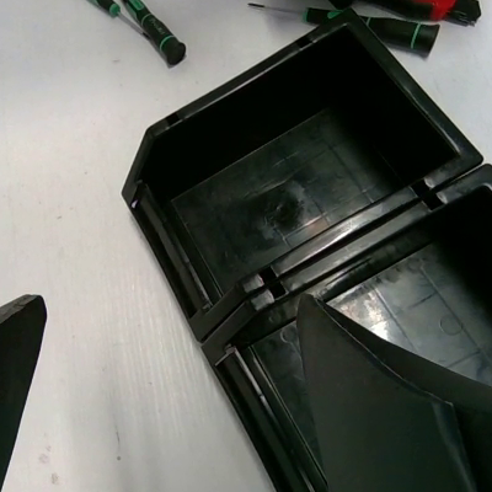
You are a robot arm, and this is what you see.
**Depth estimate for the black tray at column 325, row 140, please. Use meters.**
0.344 m

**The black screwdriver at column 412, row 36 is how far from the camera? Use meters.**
0.338 m

